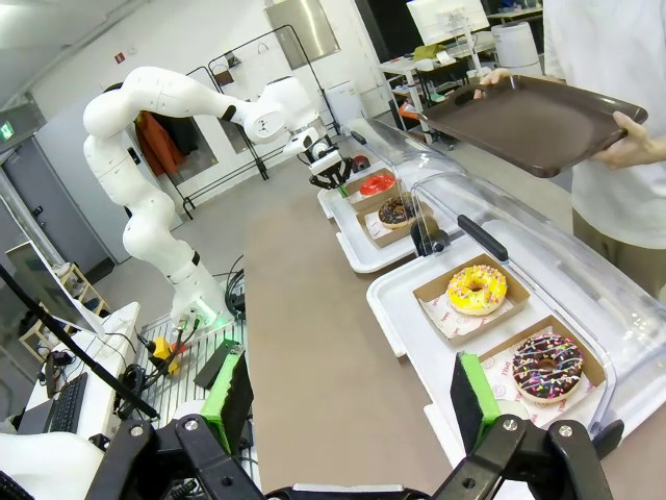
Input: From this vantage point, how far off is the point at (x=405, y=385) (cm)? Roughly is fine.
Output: 51
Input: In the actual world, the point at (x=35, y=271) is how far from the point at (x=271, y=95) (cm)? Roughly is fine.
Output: 81
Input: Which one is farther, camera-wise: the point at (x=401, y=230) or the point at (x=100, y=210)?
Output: point at (x=100, y=210)
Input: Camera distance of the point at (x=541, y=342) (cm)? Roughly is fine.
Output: 42
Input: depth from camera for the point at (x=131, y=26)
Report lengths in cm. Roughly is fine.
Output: 303
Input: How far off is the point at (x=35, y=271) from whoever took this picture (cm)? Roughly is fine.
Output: 83
